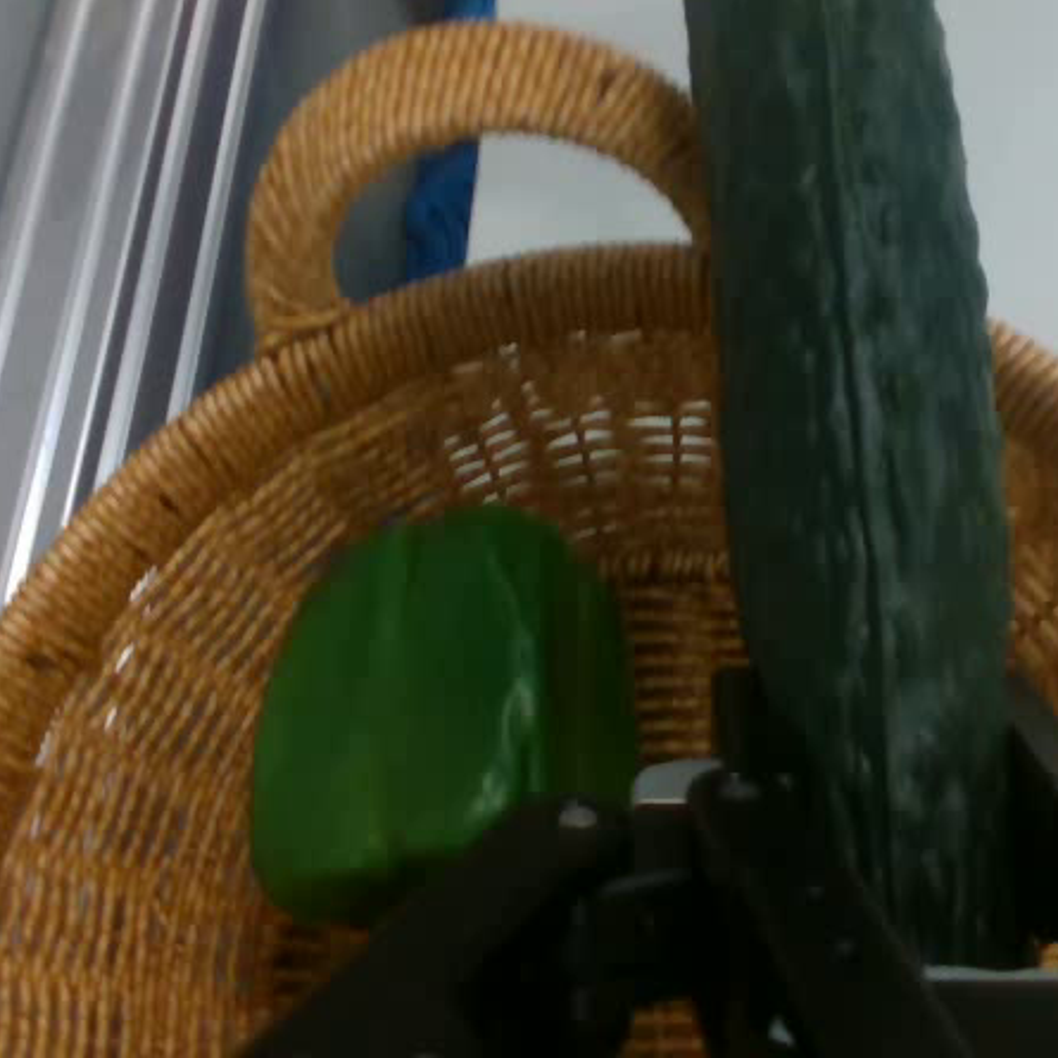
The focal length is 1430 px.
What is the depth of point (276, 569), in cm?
32.0
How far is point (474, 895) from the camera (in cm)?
12.0
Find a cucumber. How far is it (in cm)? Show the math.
Position in the image: (859, 429)
Edge pixels: (724, 450), (996, 428)
Apparent span = sqrt((996 - 724)^2 + (450 - 428)^2) = 273 px
Actual span: about 3.0 cm
Distance = focal length * actual span / apparent span = 1430 * 3.0 / 273 = 15.7 cm
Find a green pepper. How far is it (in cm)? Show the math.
Position in the image: (448, 683)
Edge pixels: (253, 787), (616, 610)
Apparent span = sqrt((616 - 253)^2 + (787 - 610)^2) = 404 px
Actual span: about 8.2 cm
Distance = focal length * actual span / apparent span = 1430 * 8.2 / 404 = 29.0 cm
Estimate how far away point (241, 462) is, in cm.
30.3
